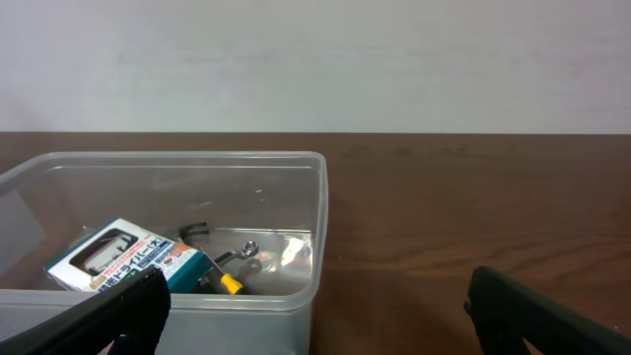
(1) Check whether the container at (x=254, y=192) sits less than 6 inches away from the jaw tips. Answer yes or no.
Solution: no
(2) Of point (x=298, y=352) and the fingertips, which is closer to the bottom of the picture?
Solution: point (x=298, y=352)
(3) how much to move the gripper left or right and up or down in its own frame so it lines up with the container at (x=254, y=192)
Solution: 2.6 inches left, 3.7 inches down
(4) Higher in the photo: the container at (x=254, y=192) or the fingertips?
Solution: the container at (x=254, y=192)
